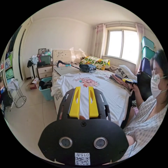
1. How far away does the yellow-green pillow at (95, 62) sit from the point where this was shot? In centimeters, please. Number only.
182.9
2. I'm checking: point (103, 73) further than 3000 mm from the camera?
no
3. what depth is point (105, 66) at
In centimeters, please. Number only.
178.2
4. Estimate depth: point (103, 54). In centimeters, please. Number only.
231.3
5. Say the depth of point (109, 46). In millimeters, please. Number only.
2044
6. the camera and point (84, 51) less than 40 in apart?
no
